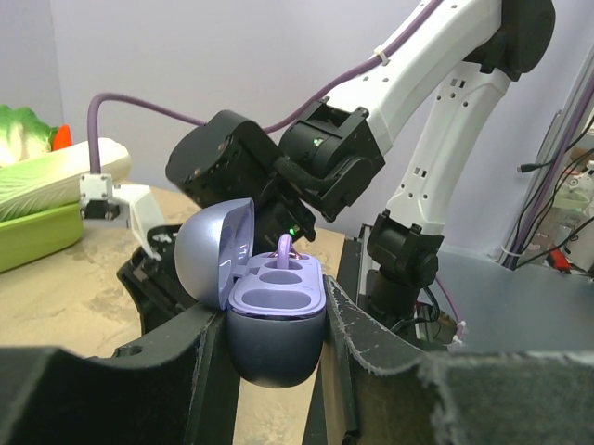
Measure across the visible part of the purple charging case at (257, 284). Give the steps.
Real size ≈ 5.8 cm
Opposite edges: (208, 208), (313, 370)
Size in pixels = √((313 − 208)² + (370 − 208)²) = 193 px
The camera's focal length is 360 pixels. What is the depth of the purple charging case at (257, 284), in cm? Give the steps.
Distance from the camera = focal length × real size ÷ size in pixels = 360 × 5.8 ÷ 193 = 10.8 cm
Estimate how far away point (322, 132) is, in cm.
30.3
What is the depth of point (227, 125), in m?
0.243
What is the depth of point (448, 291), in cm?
60.9
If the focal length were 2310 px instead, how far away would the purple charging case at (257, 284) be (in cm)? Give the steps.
Distance from the camera = focal length × real size ÷ size in pixels = 2310 × 5.8 ÷ 193 = 69.4 cm
